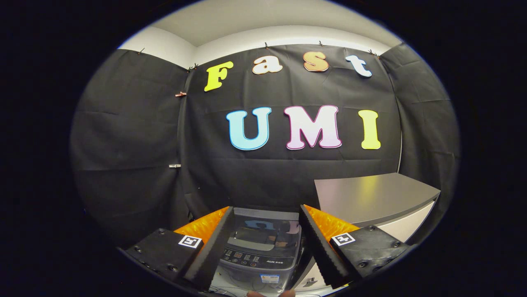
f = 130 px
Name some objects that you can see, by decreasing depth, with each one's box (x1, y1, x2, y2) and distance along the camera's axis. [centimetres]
black curtain: [178, 45, 401, 216]; 92.9 cm
yellow letter F: [204, 61, 233, 92]; 91.4 cm
blue letter U: [226, 107, 271, 150]; 88.3 cm
pink letter M: [284, 105, 342, 150]; 77.1 cm
yellow letter I: [358, 110, 381, 149]; 69.7 cm

